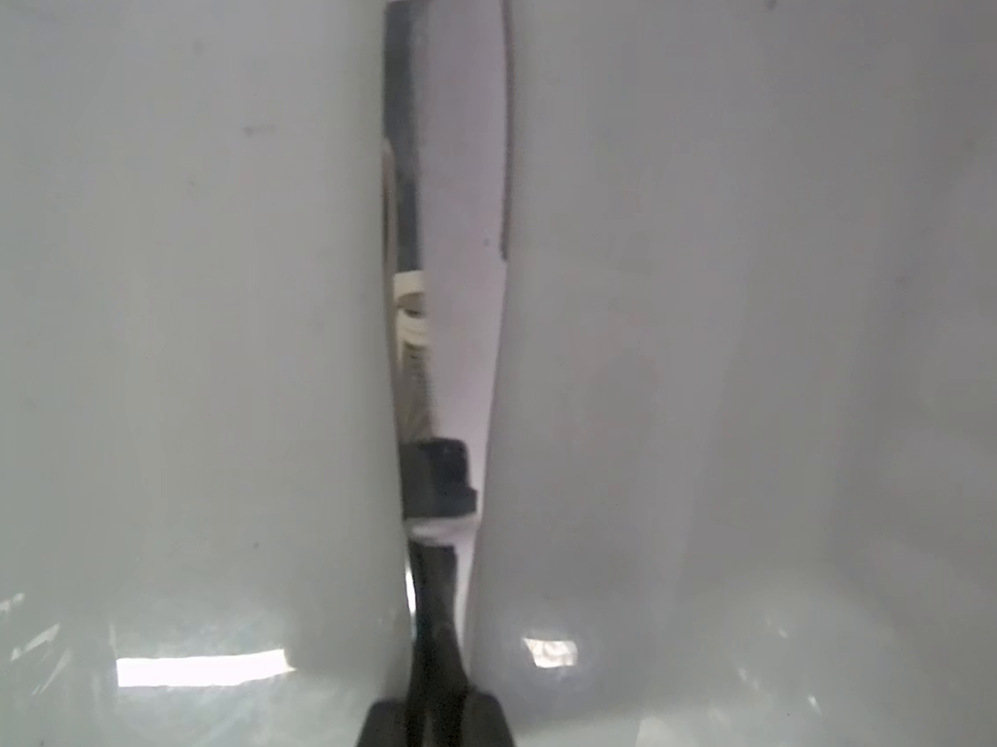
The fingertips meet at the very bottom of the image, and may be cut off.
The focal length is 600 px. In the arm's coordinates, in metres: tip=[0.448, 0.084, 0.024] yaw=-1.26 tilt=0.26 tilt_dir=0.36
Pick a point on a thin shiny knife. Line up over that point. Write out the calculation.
Thin shiny knife: at (443, 334)
Going straight down, the gripper lands at: (421, 729)
Gap right in the image ≈ 0.002 m
Gap up in the image ≈ 0.059 m
Image right, in the arm's axes = (cos(yaw), sin(yaw)) = (cos(-1.26), sin(-1.26)) = (0.306, -0.952)
Image up, in the arm's axes = (-sin(yaw), cos(yaw)) = (0.952, 0.306)
Move = gap right × image right + gap up × image up = 0.002 × (0.306, -0.952) + 0.059 × (0.952, 0.306) = (0.057, 0.016) m
Goal = tip + move = (0.448, 0.084) + (0.057, 0.016) = (0.505, 0.100) m
Length of the move = √(0.057² + 0.016²) = 0.059 m
Already lined up (within 0.02 m)? 0.059 ≥ 0.02, so no
